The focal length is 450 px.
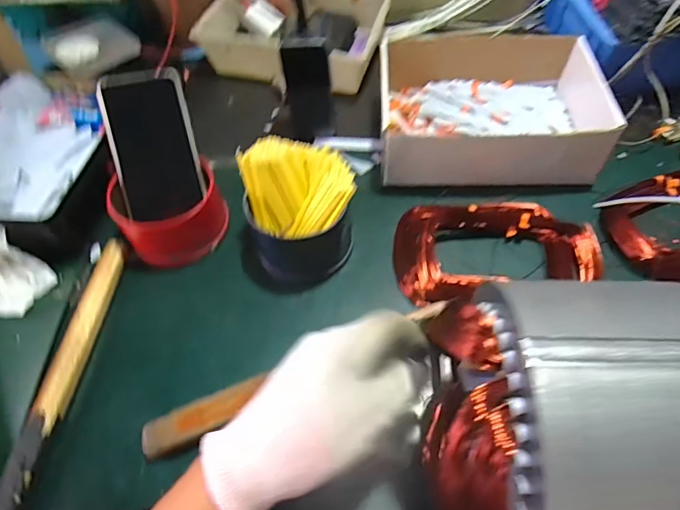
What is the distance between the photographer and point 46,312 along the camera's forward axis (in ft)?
1.498

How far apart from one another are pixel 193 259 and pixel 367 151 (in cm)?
24.0

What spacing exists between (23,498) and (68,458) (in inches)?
1.42

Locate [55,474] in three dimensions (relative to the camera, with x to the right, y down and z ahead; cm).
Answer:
(-22.4, 17.3, 36.9)

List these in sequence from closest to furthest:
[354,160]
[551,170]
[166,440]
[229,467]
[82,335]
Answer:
[229,467]
[166,440]
[82,335]
[551,170]
[354,160]

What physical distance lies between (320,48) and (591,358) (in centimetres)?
40.8

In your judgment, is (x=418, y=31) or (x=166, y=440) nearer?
(x=166, y=440)

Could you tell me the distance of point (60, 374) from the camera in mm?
403

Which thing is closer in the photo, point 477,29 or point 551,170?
point 551,170

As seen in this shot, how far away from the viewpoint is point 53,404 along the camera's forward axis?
1.276 ft

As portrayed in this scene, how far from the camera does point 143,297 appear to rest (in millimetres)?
465

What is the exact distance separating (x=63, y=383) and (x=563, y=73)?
0.657 meters

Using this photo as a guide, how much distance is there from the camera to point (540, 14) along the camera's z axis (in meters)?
0.681

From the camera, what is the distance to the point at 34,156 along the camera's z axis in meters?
0.513

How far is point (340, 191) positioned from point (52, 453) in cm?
32.0

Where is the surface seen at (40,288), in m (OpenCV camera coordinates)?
(-0.296, 0.032, 0.460)

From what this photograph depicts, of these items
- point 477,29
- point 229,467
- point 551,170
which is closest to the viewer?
point 229,467

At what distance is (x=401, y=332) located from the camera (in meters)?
0.293

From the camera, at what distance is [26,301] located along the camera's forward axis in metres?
0.455

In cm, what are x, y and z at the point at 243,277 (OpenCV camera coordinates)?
(-9.7, 2.3, 46.6)

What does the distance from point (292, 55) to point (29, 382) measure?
40.2cm

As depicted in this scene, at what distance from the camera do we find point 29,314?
0.452m

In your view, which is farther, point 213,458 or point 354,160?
point 354,160
